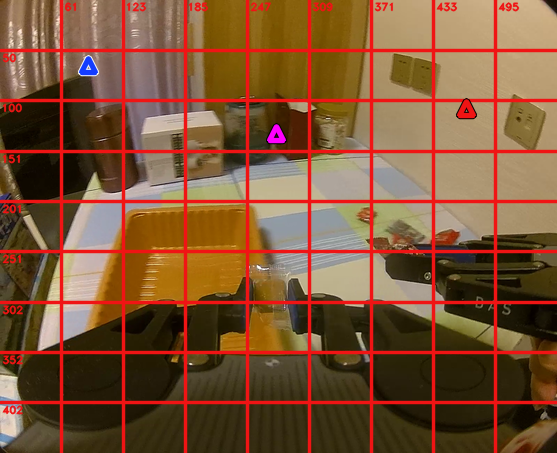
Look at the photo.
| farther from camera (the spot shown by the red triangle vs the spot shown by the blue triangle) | The spot shown by the blue triangle. |
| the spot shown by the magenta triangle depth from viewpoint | 0.735 meters. |
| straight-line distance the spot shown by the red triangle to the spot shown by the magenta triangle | 0.529 meters. |
